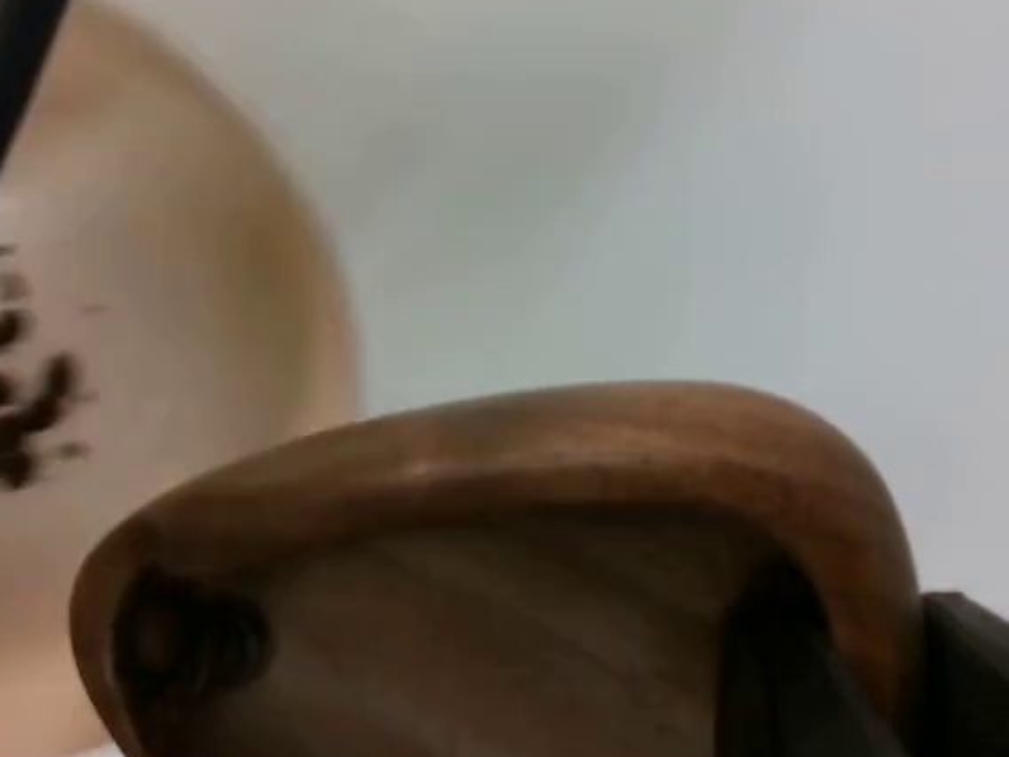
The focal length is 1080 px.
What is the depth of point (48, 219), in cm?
33.6
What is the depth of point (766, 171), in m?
0.415
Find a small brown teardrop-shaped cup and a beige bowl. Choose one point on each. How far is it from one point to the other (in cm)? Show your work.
Small brown teardrop-shaped cup: at (489, 585), depth ≈ 12.2 cm
Beige bowl: at (166, 262), depth ≈ 34.9 cm
Offset across the image ≈ 11.2 cm
Depth offset = 34.9 − 12.2 = 22.7 cm
Straight-line distance = √(offset across the image² + depth offset²) = √(11.2² + 22.7²) = 25.3 cm
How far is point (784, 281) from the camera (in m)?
0.420
